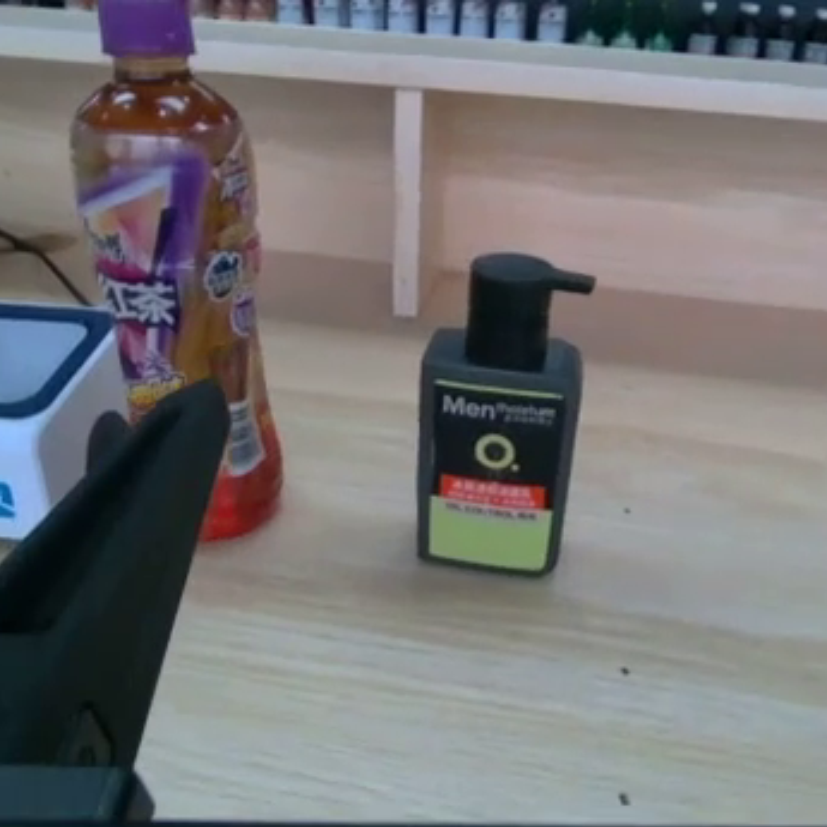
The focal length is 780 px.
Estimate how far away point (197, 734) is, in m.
0.280
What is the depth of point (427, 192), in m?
0.558
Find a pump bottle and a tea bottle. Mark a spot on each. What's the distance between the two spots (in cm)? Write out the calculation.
Pump bottle: at (502, 432), depth ≈ 30.6 cm
Tea bottle: at (171, 264), depth ≈ 28.4 cm
Offset across the image ≈ 13.6 cm
Depth offset = 30.6 - 28.4 = 2.2 cm
Distance = √(offset across the image² + depth offset²) = √(13.6² + 2.2²) = 13.8 cm
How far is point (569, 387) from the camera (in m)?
0.296
